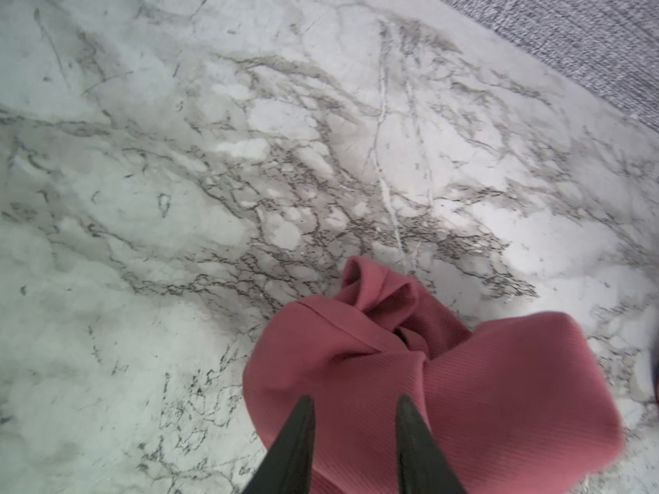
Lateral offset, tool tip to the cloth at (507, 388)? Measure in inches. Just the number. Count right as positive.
2.7
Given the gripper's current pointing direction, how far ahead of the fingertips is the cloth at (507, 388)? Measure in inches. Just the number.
0.8
